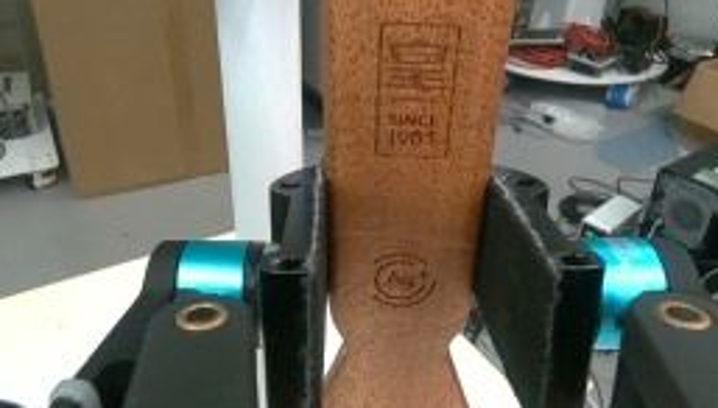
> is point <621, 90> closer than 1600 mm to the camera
no
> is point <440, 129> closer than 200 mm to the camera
yes
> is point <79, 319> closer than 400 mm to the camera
no
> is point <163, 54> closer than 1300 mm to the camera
no
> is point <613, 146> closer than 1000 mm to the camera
no
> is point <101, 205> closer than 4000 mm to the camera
yes
